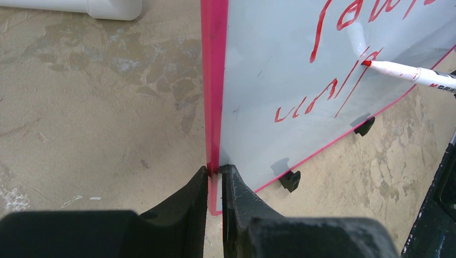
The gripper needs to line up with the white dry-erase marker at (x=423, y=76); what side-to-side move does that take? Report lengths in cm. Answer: From here, 13.5 cm right.
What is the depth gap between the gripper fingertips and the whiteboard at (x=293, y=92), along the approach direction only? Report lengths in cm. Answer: 1.5 cm more.
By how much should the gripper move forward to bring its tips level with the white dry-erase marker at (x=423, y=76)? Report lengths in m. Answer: Around 0.046 m forward.
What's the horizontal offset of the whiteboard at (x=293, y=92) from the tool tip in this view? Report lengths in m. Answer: It comes to 0.041 m right.
